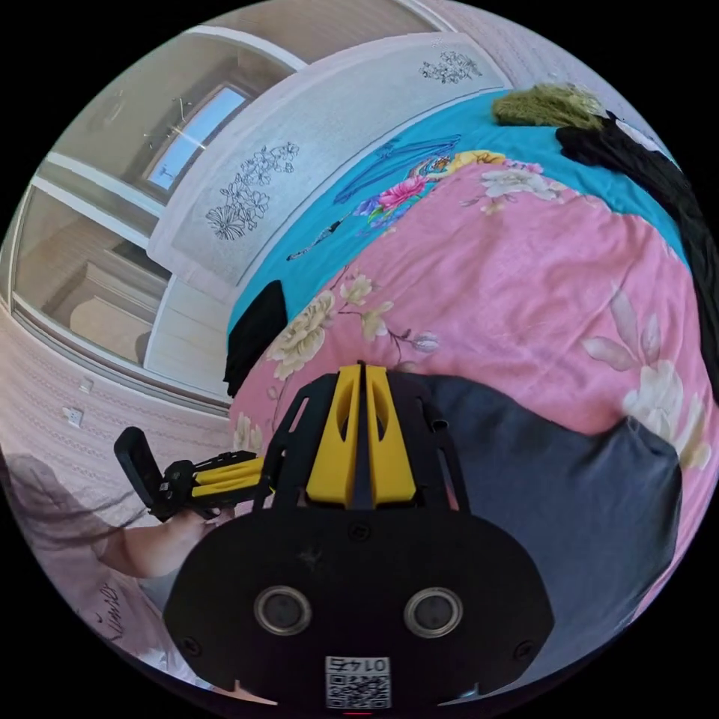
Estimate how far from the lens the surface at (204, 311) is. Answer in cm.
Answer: 89.2 cm.
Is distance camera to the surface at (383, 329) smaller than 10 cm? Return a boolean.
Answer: False
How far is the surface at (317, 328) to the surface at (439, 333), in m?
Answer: 0.208 m.
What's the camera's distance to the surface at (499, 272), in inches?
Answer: 6.5 in.
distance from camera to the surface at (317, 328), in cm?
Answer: 33.8 cm.
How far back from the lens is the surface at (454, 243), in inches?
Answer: 8.5 in.
